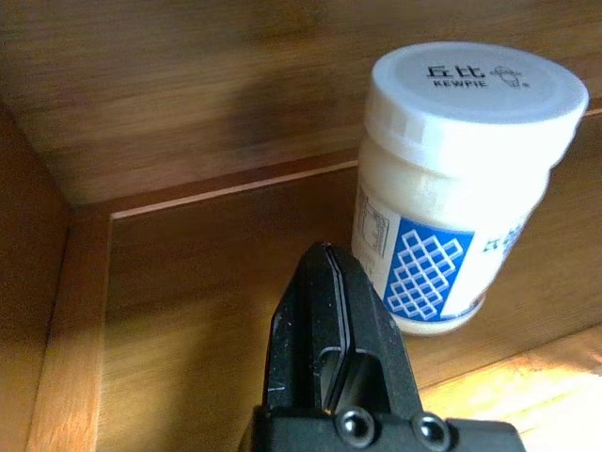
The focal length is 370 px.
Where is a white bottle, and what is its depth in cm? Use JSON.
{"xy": [471, 121], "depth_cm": 8.8}
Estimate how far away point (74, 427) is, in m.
0.125
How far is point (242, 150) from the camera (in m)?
0.216
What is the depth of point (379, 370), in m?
0.069
